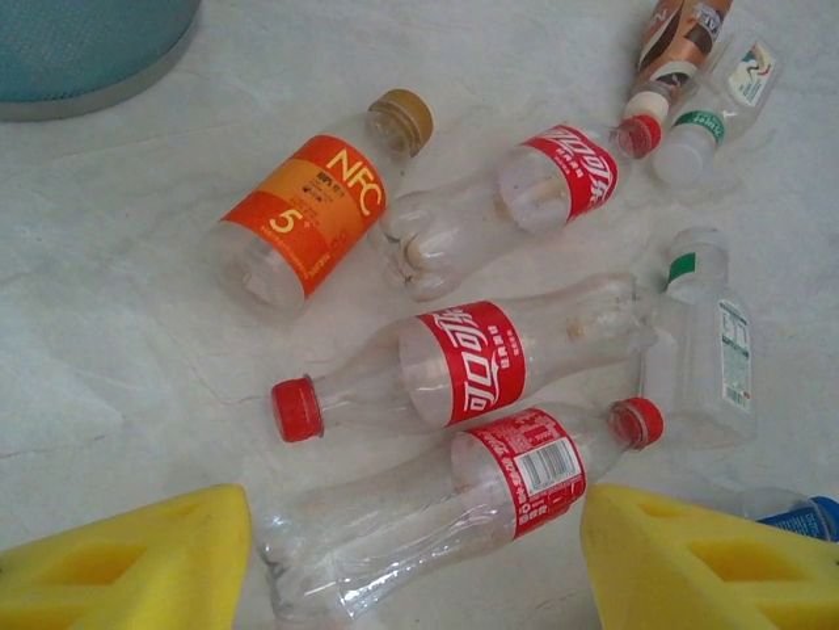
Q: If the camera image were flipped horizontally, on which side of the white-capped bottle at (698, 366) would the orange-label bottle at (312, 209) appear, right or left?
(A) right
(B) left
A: (A) right
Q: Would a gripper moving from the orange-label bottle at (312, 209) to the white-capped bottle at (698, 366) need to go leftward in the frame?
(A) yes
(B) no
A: (B) no
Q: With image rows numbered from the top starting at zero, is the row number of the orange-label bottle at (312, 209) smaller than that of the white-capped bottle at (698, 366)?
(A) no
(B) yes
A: (B) yes
